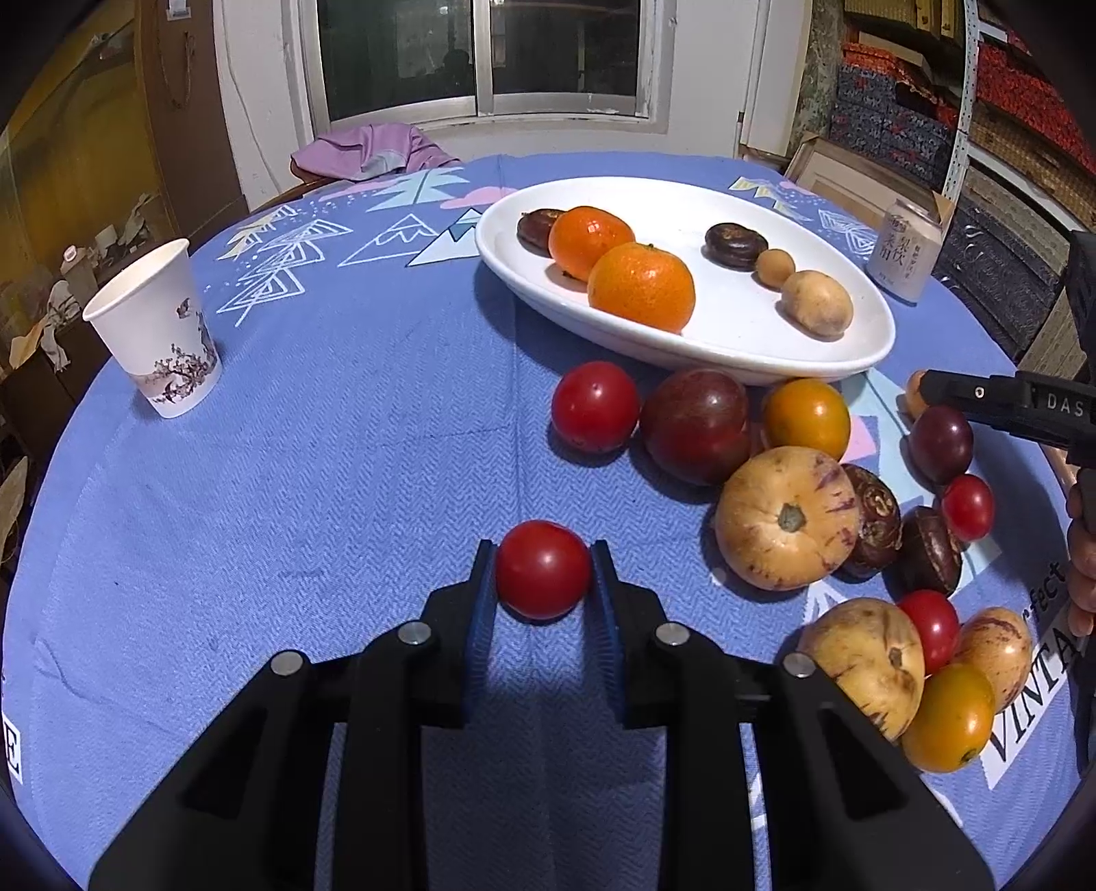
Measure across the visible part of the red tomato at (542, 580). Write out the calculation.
Real size: about 2.9 cm
Opposite edges: (542, 520), (542, 622)
Apparent size = 622 - 520 = 102 px
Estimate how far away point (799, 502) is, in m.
0.105
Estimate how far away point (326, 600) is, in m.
0.117
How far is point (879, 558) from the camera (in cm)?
10.7
